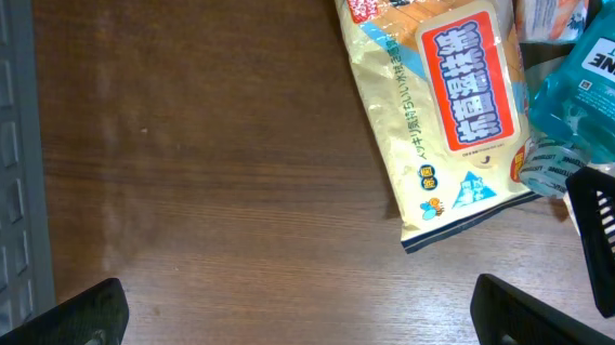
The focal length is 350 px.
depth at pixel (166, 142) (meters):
0.270
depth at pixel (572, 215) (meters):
0.299
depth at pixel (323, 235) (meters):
0.298
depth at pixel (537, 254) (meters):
0.317
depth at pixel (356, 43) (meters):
0.244
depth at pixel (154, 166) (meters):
0.274
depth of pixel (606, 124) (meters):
0.231
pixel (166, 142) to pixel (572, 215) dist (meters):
0.340
